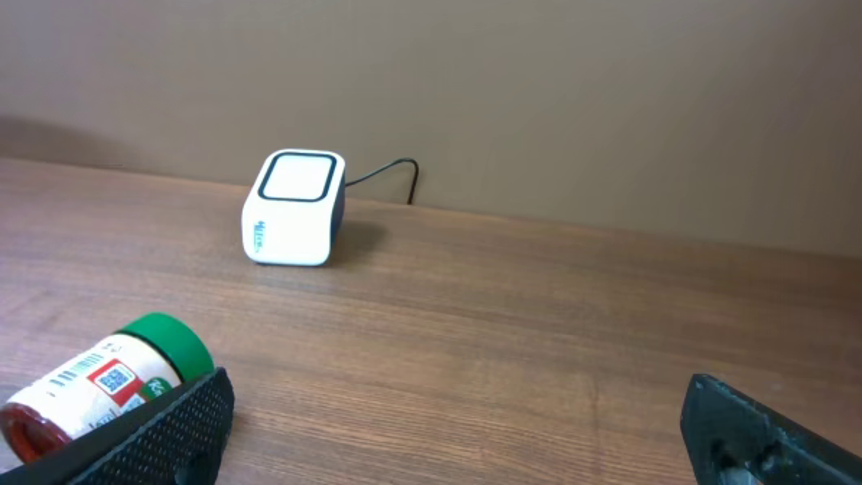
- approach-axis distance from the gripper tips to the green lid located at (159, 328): 161 millimeters
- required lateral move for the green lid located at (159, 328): left
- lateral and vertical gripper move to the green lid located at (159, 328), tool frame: 185 millimeters to the left, 107 millimeters down
